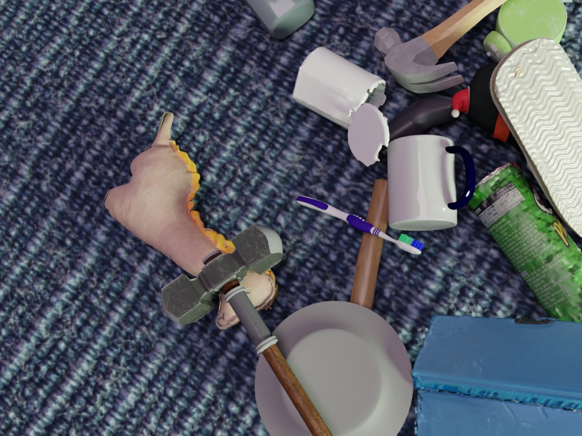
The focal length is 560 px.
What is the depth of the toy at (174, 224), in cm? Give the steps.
Edge pixels: (134, 158), (237, 323)
Actual span ≈ 24.5 cm
Span in the image = sqrt((237 - 134)^2 + (323 - 158)^2) = 195 px
Depth = focal length * actual span / span in the image = 560 * 24.5 / 195 = 70.4 cm
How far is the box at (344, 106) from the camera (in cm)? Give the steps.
Edge pixels: (302, 62), (388, 144)
Actual span ≈ 14.3 cm
Span in the image = sqrt((388 - 302)^2 + (144 - 62)^2) = 119 px
Depth = focal length * actual span / span in the image = 560 * 14.3 / 119 = 67.3 cm
